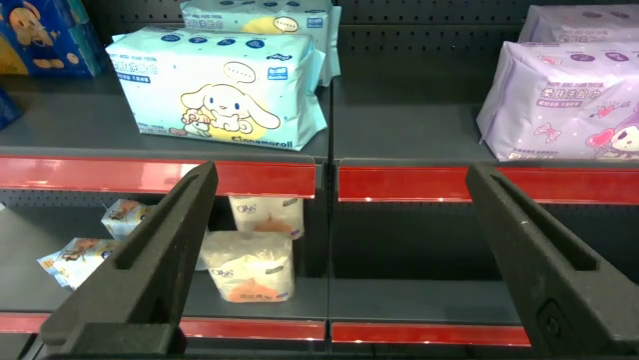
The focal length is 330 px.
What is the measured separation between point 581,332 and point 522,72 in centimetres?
31.4

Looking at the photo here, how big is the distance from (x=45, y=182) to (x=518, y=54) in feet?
1.77

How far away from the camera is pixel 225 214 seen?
2.611 feet

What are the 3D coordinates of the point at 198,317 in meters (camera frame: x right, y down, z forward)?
(-0.237, 0.262, 0.649)

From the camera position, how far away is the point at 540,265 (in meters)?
0.09

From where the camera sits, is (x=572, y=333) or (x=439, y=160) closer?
(x=572, y=333)

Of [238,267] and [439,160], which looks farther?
[238,267]

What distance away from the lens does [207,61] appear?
31.9 cm

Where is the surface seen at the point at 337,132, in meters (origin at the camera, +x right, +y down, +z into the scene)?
(0.024, -0.064, 0.402)

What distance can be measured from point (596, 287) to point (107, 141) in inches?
17.43

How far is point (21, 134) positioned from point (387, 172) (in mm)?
439

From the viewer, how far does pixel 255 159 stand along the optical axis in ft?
1.18

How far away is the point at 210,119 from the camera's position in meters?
0.35

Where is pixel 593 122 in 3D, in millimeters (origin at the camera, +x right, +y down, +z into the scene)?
(268, -61, 318)

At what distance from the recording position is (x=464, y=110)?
0.44 m

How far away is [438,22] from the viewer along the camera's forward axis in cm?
53.5

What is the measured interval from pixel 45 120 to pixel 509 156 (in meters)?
0.56

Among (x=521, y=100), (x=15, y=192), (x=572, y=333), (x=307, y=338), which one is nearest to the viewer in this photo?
(x=572, y=333)

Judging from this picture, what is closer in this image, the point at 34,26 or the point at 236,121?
the point at 236,121

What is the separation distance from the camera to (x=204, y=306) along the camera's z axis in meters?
0.66

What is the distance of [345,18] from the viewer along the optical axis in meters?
0.54

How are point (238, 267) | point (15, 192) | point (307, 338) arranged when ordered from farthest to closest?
point (15, 192) > point (307, 338) > point (238, 267)

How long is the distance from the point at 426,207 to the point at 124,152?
68.7cm
